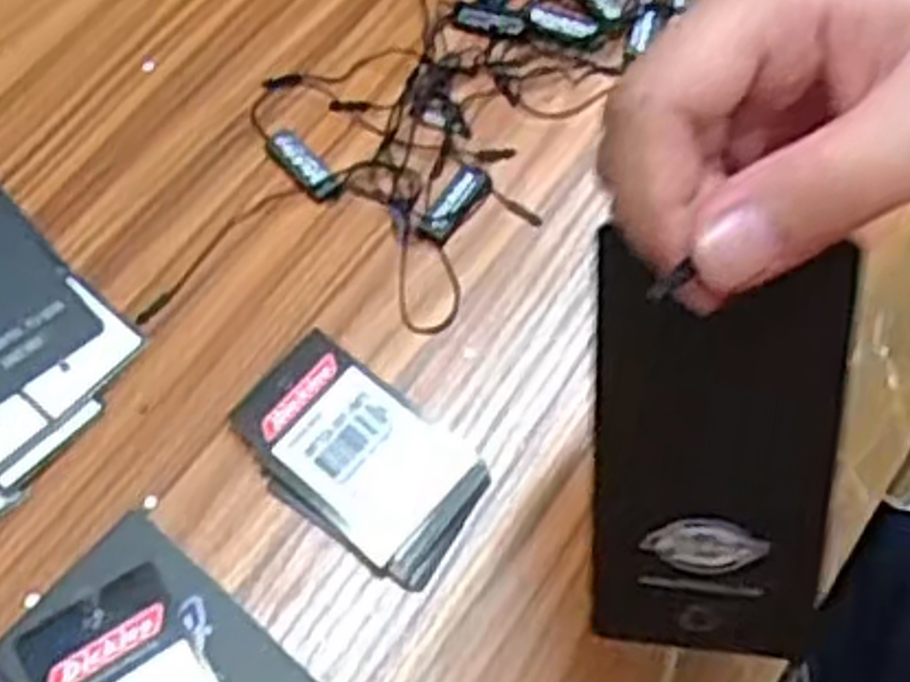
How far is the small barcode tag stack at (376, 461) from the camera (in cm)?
35.8
